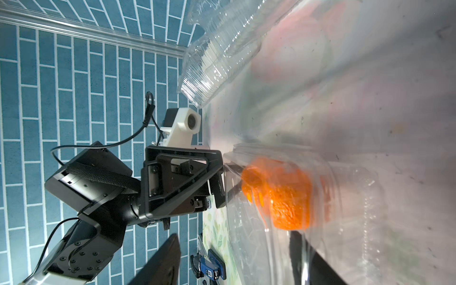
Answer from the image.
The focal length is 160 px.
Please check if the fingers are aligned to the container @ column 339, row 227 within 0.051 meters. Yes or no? No.
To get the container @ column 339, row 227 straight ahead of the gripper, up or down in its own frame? down
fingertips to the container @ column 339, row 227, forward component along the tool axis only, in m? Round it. 0.04
